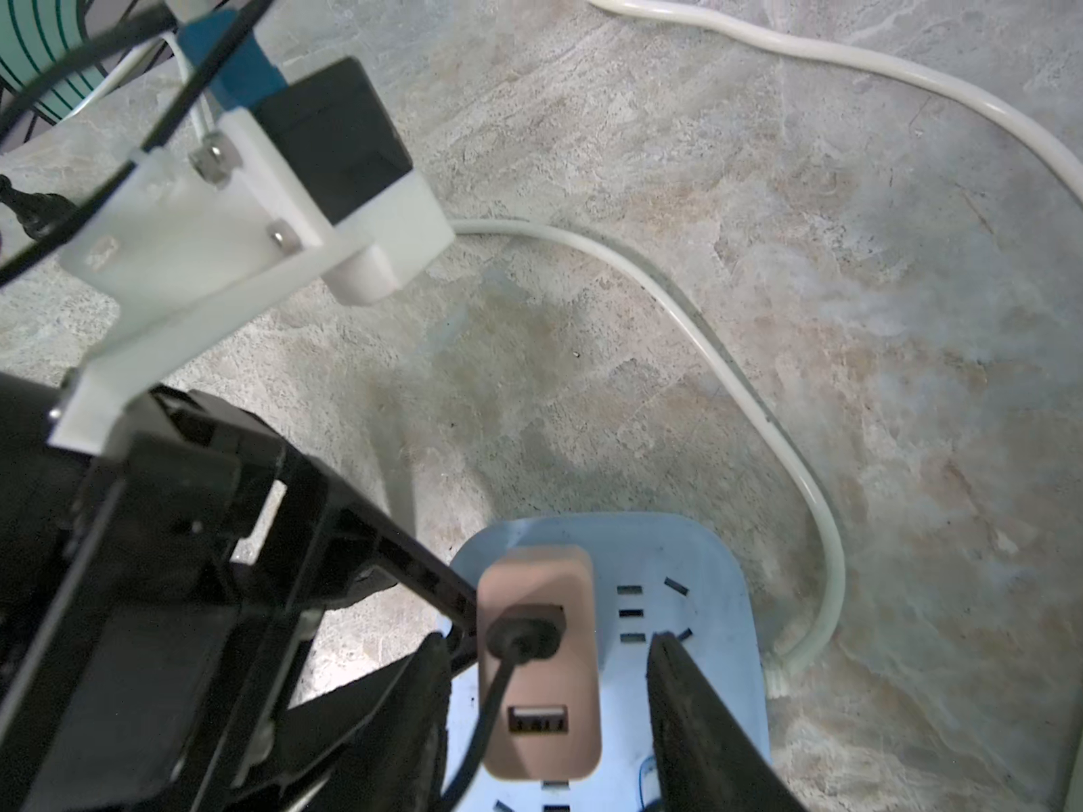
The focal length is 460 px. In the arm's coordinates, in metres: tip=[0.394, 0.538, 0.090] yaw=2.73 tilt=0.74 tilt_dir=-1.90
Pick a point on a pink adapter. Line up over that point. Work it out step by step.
Pink adapter: pixel (539, 667)
Going straight down, the gripper lands at: (540, 661)
Gap right in the image ~ 0.000 m
Gap up in the image ~ -0.001 m
Image right, in the arm's axes = (cos(yaw), sin(yaw)) = (cos(2.73), sin(2.73)) = (-0.916, 0.400)
Image up, in the arm's axes = (-sin(yaw), cos(yaw)) = (-0.400, -0.916)
Move = gap right * image right + gap up * image up = 0.000 * (-0.916, 0.400) + (-0.001) * (-0.400, -0.916) = (0.000, 0.001) m
Goal = tip + move = (0.394, 0.538) + (0.000, 0.001) = (0.394, 0.539) m
Length of the move = sqrt(0.000**2 + 0.001**2) = 0.001 m
Lined up to begin with (within 0.02 m)? 0.001 < 0.02, so yes
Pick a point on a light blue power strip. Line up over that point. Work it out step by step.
Light blue power strip: pixel (706, 563)
Going straight down, the gripper lands at: (540, 661)
Gap right in the image ~ 0.047 m
Gap up in the image ~ 0.016 m
Image right, in the arm's axes = (cos(yaw), sin(yaw)) = (cos(2.73), sin(2.73)) = (-0.916, 0.400)
Image up, in the arm's axes = (-sin(yaw), cos(yaw)) = (-0.400, -0.916)
Move = gap right * image right + gap up * image up = 0.047 * (-0.916, 0.400) + 0.016 * (-0.400, -0.916) = (-0.049, 0.004) m
Goal = tip + move = (0.394, 0.538) + (-0.049, 0.004) = (0.345, 0.542) m
Length of the move = sqrt((-0.049)**2 + 0.004**2) = 0.049 m
Lined up to begin with (within 0.02 m)? 0.049 >= 0.02, so no
